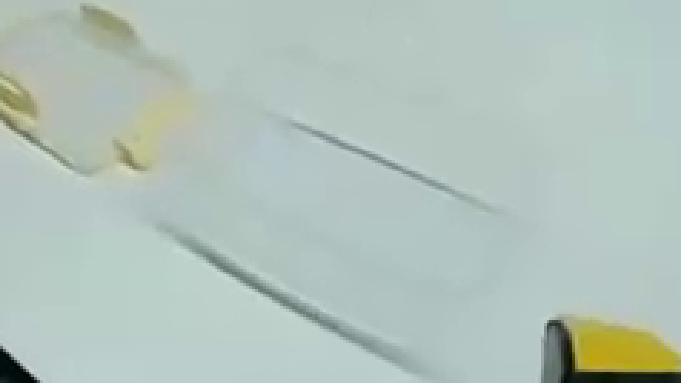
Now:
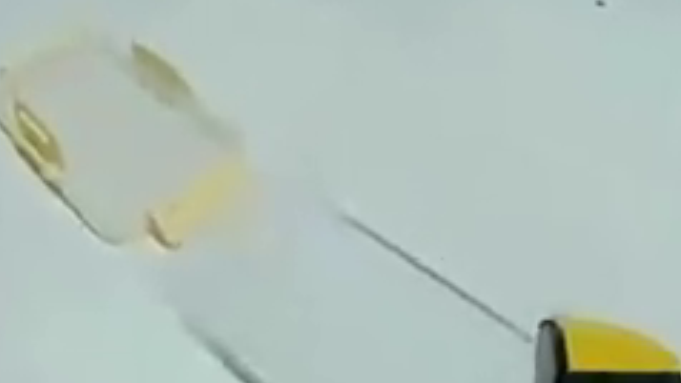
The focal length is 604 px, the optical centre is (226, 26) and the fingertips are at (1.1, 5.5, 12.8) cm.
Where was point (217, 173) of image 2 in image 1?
[169, 102]
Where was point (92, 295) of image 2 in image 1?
[75, 221]
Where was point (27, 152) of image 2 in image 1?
[1, 111]
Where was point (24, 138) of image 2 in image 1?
out of view
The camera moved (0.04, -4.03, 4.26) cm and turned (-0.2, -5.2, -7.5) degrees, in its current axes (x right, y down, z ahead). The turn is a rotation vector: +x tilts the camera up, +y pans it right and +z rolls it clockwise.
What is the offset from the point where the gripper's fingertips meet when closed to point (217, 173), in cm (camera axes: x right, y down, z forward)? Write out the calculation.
Match in image 1: (169, 102)
Lens distortion: small
With the camera's turn undone = (169, 102) rotated by (0.2, 5.2, 7.5) degrees = (215, 95)
Shift in y = 95 - 173 = -78 px
Pixels from centre = 95 - 26 = 69 px
Depth = (focal length * move down - pixels from centre * move ahead) / shift = (604 * (-4.03) - 69 * 4.26) / (-78) = (-2434.12 - 293.94) / (-78) = -2728.06 / (-78) = 35.0 cm
Right of the camera = (x - centre x) * depth / focal length = (217 - 226) * 35.0 / 604 = -0.5 cm
Down from the camera = (y - centre y) * depth / focal length = (173 - 26) * 35.0 / 604 = 8.5 cm
Offset = (right, down, depth) - fingertips = (-0.5, 8.5, 35.0) - (1.1, 5.5, 12.8) = (-1.6, 3.0, 22.2) cm
Between the fingers? no
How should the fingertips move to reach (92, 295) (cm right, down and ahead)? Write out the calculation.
Match in image 1: (75, 221)
Lens distortion: too large to triangulate
Estimated depth: about 28.1 cm
Right of the camera: about -6.8 cm
Down from the camera: about 13.7 cm
Offset = (right, down, depth) - fingertips = (-6.8, 13.7, 28.1) - (1.1, 5.5, 12.8) = (-7.9, 8.2, 15.3) cm
Between the fingers? no
